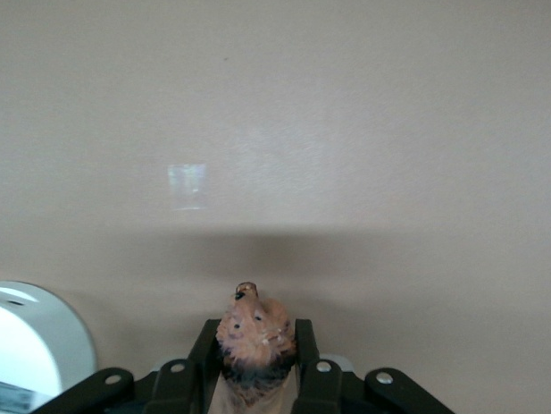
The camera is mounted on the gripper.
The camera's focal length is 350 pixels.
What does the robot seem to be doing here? Gripping a small object
What is the direct line distance between the spot at (255, 329) and the spot at pixel (426, 61)? The spot at (255, 329) and the spot at pixel (426, 61) are 7.9 inches apart.
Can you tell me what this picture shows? A black gripper holds a small orange-brown and dark figurine-like object in front of a plain beige surface, with part of a rounded white object at the lower left.
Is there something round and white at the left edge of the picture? Yes, partly in view
